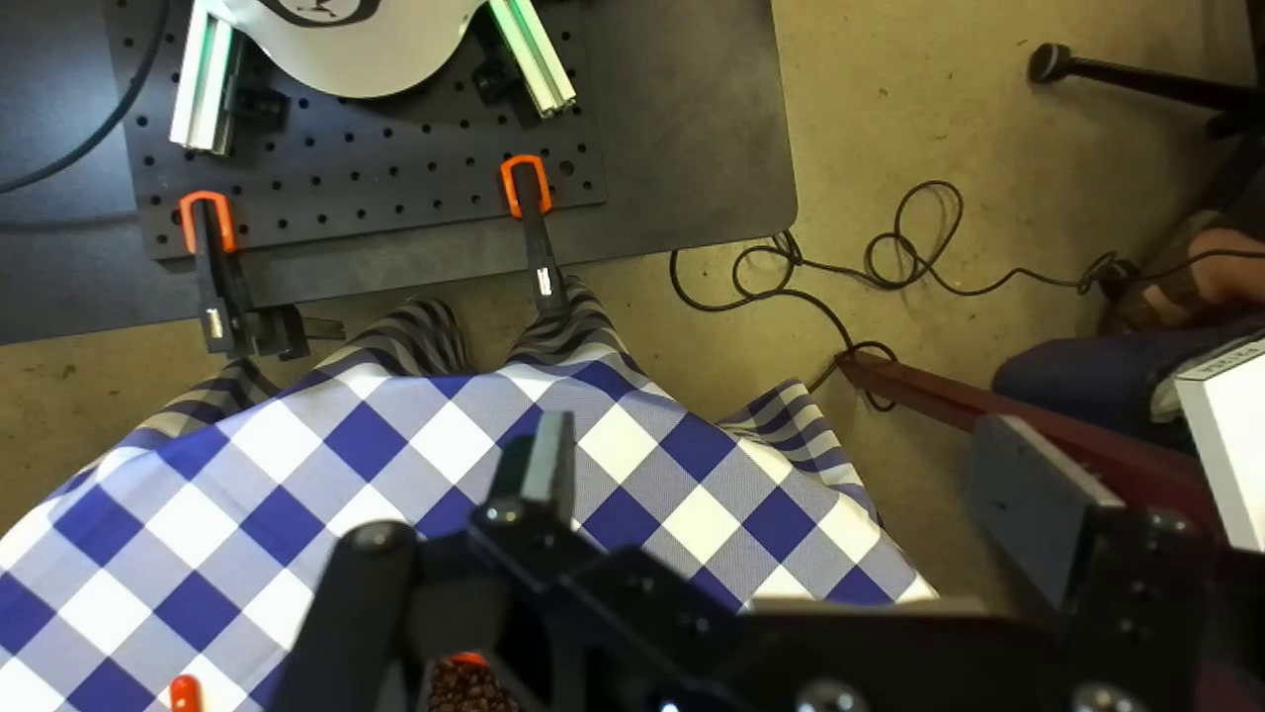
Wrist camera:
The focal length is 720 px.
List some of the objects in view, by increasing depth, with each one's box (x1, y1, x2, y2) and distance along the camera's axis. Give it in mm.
black orange clamp: [179, 191, 345, 360]; 454 mm
black orange clamp: [500, 155, 570, 319]; 480 mm
black perforated metal plate: [104, 0, 606, 259]; 486 mm
blue checkered tablecloth: [0, 282, 934, 712]; 497 mm
black office chair: [1028, 44, 1265, 138]; 1243 mm

